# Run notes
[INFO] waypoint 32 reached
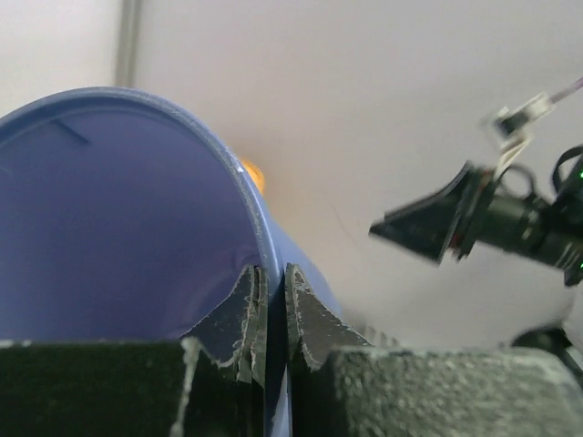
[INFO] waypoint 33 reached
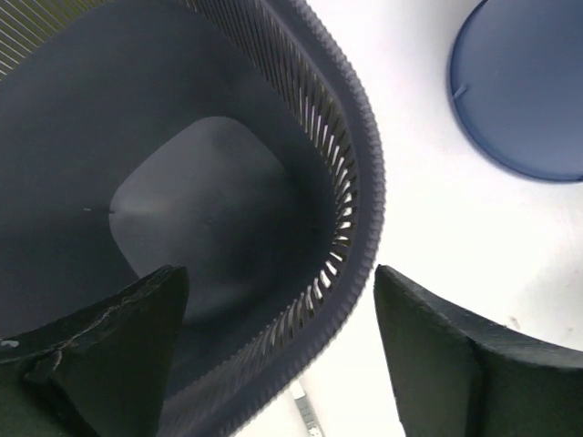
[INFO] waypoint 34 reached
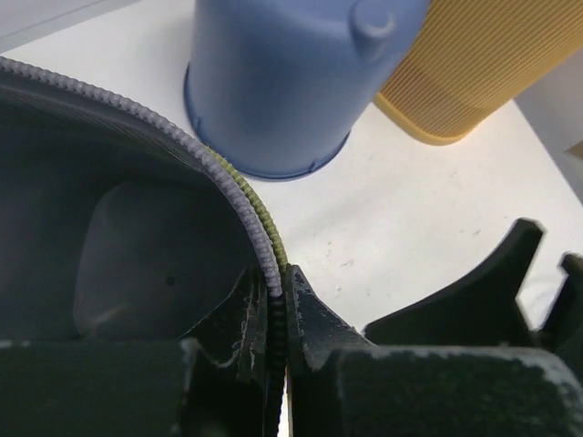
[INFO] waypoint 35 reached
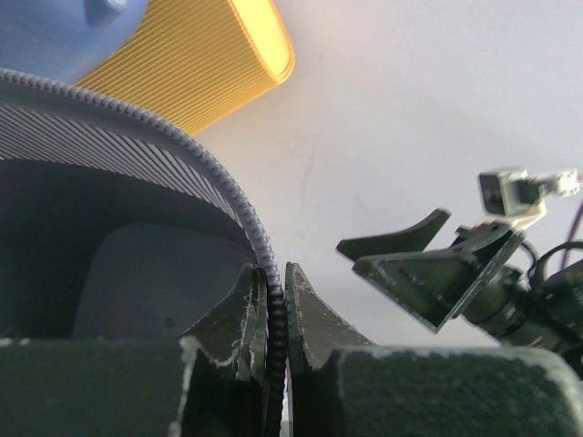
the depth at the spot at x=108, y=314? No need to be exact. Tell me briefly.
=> Around 9in.
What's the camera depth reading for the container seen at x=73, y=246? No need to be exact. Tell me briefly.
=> That's 8in.
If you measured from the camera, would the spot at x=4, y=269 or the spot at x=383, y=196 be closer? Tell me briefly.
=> I'd say the spot at x=4, y=269.
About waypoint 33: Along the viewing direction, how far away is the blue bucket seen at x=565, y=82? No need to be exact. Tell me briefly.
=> Depth: 12in.
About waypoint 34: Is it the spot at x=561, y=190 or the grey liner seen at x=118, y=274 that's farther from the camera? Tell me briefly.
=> My answer is the spot at x=561, y=190.
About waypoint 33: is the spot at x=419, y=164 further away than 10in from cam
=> yes
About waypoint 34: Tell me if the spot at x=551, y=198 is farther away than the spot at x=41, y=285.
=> yes
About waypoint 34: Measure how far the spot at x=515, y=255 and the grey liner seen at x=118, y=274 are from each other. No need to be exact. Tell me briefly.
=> My estimate is 9in.
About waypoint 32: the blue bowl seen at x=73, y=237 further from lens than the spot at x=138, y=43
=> no
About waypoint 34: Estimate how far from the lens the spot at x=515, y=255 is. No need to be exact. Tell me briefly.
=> Roughly 9in.
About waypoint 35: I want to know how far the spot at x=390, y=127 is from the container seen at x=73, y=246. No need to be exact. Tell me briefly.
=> They're about 23in apart.
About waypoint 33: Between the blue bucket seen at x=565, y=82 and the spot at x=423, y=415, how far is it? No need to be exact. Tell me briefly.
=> I get 13in.
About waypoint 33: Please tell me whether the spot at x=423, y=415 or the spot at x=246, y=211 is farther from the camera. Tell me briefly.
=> The spot at x=246, y=211 is the more distant one.
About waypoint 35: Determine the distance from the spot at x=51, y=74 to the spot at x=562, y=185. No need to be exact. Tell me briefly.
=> About 18in, straight-line.
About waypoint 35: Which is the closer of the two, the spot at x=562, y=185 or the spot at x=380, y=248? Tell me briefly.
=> The spot at x=562, y=185, by the look of it.
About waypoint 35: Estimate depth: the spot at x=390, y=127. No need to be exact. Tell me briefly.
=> The camera is 28in from the spot at x=390, y=127.
